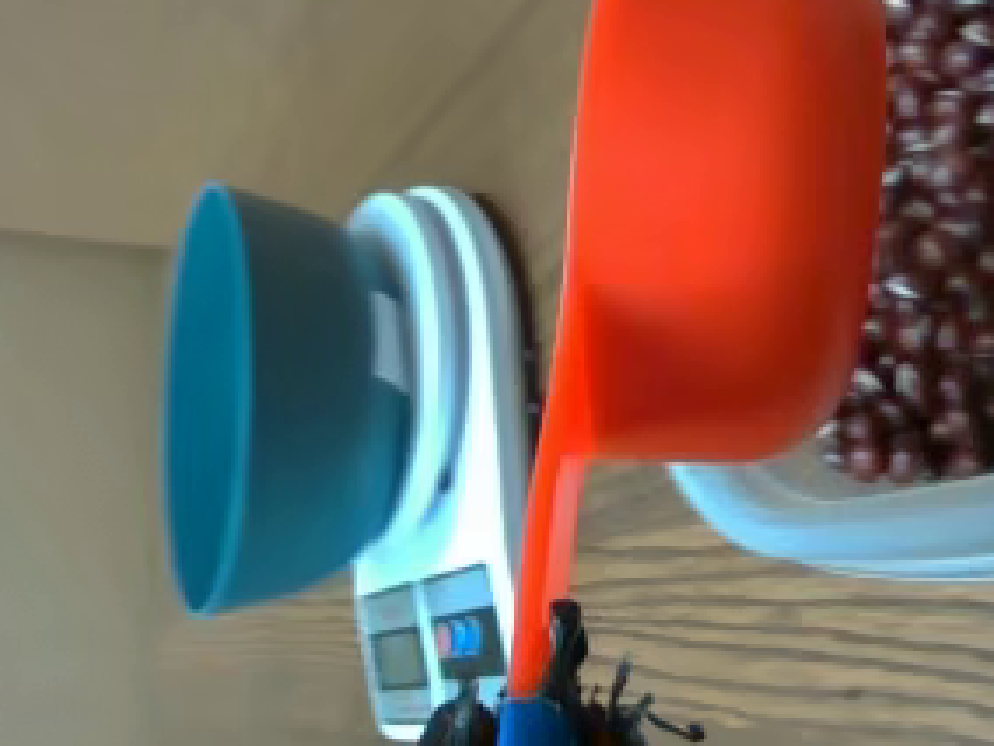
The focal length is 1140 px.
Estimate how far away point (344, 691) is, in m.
0.59
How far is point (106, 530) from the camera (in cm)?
112.8
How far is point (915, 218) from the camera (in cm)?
19.7
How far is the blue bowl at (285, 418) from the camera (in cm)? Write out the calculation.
Actual span ≈ 13.8 cm
Edges: (287, 208), (287, 593)
Span in pixels = 593 - 208 = 385 px
Depth = focal length · actual span / span in pixels = 1140 · 13.8 / 385 = 40.9 cm
